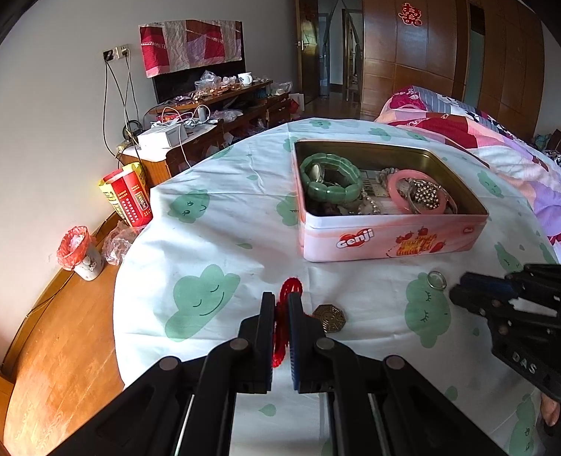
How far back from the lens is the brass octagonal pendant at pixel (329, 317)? 146 millimetres
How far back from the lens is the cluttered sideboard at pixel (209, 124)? 1104 millimetres
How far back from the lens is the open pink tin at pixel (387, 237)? 170 millimetres
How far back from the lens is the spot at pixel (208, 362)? 62 millimetres
